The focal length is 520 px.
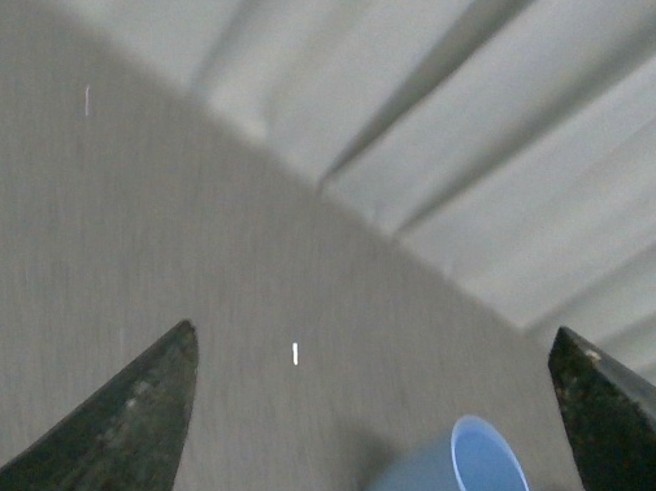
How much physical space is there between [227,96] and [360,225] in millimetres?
223

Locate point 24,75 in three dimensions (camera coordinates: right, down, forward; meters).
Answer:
(-0.267, -0.149, 0.449)

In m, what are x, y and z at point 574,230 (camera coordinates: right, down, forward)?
(0.312, -0.019, 0.656)

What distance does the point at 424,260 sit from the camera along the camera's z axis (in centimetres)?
68.6

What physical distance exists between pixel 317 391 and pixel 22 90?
0.361 meters

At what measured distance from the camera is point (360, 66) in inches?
21.33

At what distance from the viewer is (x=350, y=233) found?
2.161ft

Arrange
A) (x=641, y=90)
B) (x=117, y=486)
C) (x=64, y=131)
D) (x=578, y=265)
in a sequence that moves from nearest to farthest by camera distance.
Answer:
(x=117, y=486) → (x=64, y=131) → (x=641, y=90) → (x=578, y=265)

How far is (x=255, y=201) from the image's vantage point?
57.1 centimetres

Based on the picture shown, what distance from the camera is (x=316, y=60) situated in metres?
0.544

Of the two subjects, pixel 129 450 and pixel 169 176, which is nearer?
pixel 129 450

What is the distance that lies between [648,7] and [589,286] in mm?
357

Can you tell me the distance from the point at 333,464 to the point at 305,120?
361mm

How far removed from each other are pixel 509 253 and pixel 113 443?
0.664 m

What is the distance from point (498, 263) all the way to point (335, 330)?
28.0 cm

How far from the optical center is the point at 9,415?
0.922 feet

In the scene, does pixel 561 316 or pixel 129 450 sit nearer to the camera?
pixel 129 450

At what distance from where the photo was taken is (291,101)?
1.874ft

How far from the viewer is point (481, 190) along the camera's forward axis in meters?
0.624

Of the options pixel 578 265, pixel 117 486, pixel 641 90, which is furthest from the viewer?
pixel 578 265

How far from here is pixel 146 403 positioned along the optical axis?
0.250ft

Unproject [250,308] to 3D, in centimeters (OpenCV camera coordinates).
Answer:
(-7.5, 6.1, 49.8)

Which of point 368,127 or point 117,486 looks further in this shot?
point 368,127
